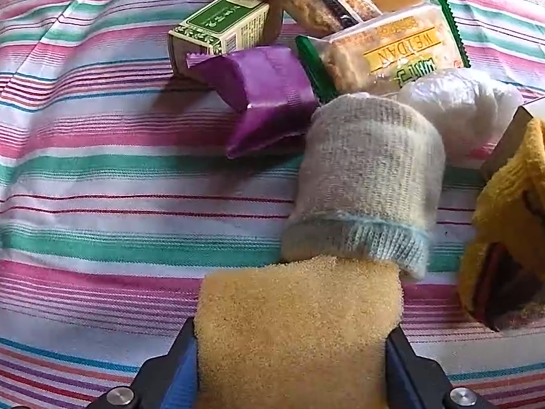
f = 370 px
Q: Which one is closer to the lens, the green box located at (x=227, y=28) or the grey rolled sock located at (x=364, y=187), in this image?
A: the grey rolled sock
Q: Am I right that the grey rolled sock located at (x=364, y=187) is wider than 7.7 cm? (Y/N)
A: N
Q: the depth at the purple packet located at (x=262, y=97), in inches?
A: around 5.8 in
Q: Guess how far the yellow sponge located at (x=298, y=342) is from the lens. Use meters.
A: around 0.100 m
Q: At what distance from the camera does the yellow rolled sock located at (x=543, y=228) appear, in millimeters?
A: around 99 mm
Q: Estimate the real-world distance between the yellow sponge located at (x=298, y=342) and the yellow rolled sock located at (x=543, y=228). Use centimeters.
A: around 8.6 cm
